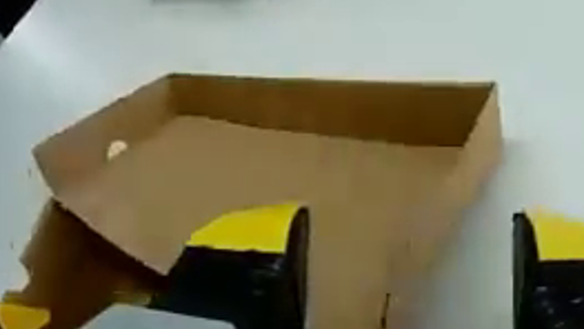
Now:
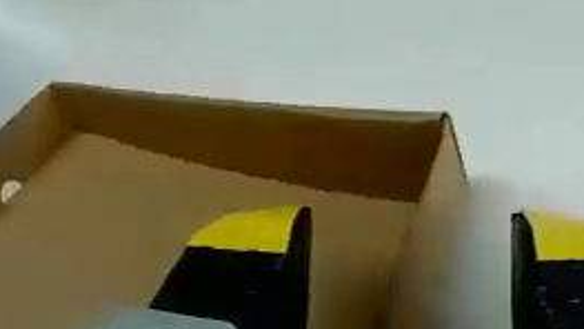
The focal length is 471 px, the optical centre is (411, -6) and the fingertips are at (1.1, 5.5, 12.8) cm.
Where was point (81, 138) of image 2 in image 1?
[180, 119]
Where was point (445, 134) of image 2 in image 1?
[493, 90]
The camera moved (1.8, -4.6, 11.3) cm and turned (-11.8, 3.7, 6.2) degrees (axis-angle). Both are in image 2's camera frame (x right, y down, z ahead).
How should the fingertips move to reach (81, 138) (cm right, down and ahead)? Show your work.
In image 1: (180, 119)
Lens distortion: too large to triangulate
Depth ≈ 25.1 cm
Right of the camera ≈ -22.4 cm
Down from the camera ≈ 9.8 cm
Offset = (right, down, depth) − fingertips = (-22.4, 9.8, 25.1) − (1.1, 5.5, 12.8) = (-23.5, 4.3, 12.3) cm
Between the fingers? no
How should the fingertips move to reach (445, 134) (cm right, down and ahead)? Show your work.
In image 1: (493, 90)
Lens distortion: small
Corrected for the turn = (493, 90) rotated by (11.8, -3.7, -6.2) degrees = (465, -16)
Disparity in y = -16 − 134 = -150 px
Pixels from centre = -16 − (-6) = -10 px
Depth = (focal length × move down − pixels from centre × move ahead) ÷ disparity = (471 × (-4.6) − (-10) × 11.3) ÷ (-150) = (-2166.6 − (-113)) ÷ (-150) = -2053.6 ÷ (-150) = 13.7 cm
Right of the camera = (x − centre x) × depth ÷ focal length = (445 − 411) × 13.7 ÷ 471 = 1.0 cm
Down from the camera = (y − centre y) × depth ÷ focal length = (134 − (-6)) × 13.7 ÷ 471 = 4.1 cm
Offset = (right, down, depth) − fingertips = (1.0, 4.1, 13.7) − (1.1, 5.5, 12.8) = (-0.1, -1.4, 0.9) cm
Between the fingers? maybe
